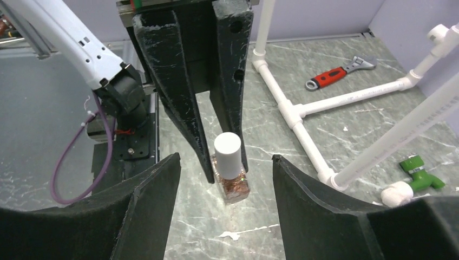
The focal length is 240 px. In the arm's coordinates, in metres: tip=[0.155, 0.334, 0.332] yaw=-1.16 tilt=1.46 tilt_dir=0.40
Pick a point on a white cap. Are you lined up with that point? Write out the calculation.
White cap: at (227, 143)
Spot straight below the gripper: (224, 158)
Offset right in the image ~ 0.001 m
Offset up in the image ~ 0.009 m
Image right, in the arm's axes = (cos(yaw), sin(yaw)) = (cos(-1.16), sin(-1.16)) = (0.399, -0.917)
Image up, in the arm's axes = (-sin(yaw), cos(yaw)) = (0.917, 0.399)
Move = offset right * image right + offset up * image up = 0.001 * (0.399, -0.917) + 0.009 * (0.917, 0.399) = (0.009, 0.003) m
Target = tip + move = (0.155, 0.334) + (0.009, 0.003) = (0.164, 0.337) m
Length of the move = sqrt(0.009**2 + 0.003**2) = 0.009 m
Lined up (within 0.02 m)? 0.009 < 0.02, so yes
